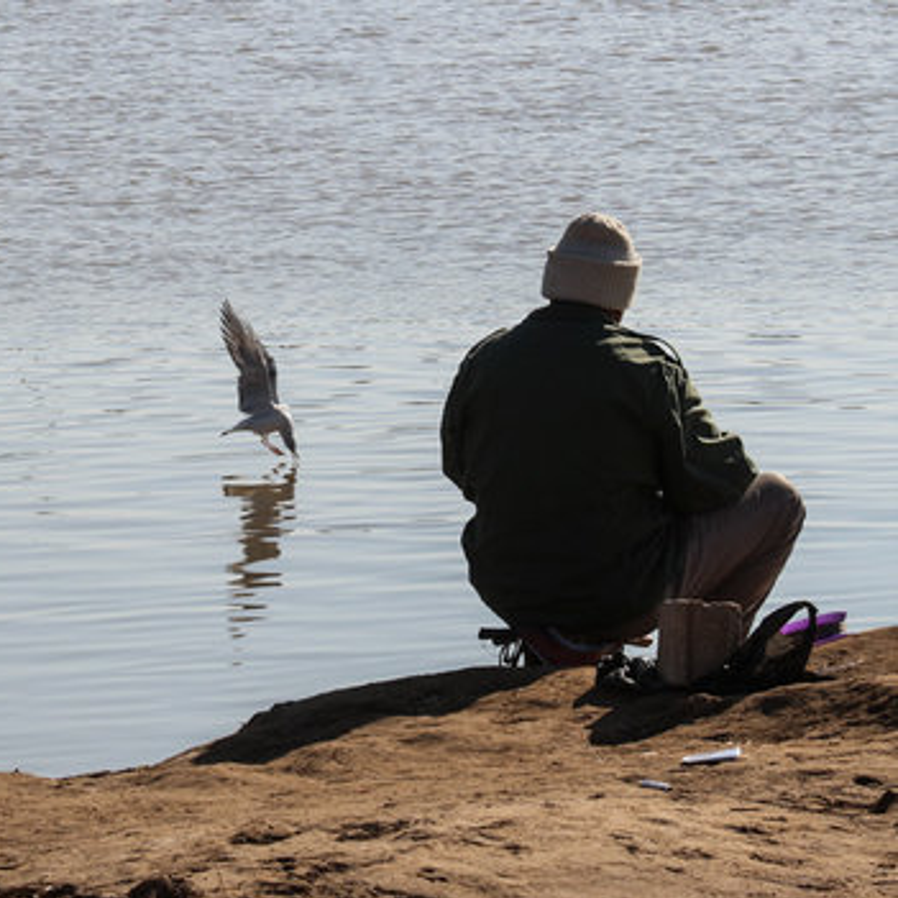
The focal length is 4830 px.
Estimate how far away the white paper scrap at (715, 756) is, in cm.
992.6
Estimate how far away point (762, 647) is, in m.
11.380
